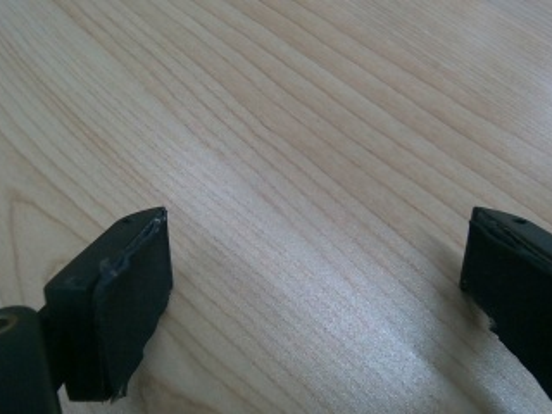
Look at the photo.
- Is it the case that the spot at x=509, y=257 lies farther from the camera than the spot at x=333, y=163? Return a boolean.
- False
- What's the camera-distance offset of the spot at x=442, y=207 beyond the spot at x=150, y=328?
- Approx. 34mm.
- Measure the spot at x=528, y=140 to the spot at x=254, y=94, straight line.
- Approx. 96mm.
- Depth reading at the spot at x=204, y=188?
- Approx. 118mm.
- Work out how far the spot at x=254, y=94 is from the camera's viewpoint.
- Approx. 137mm.
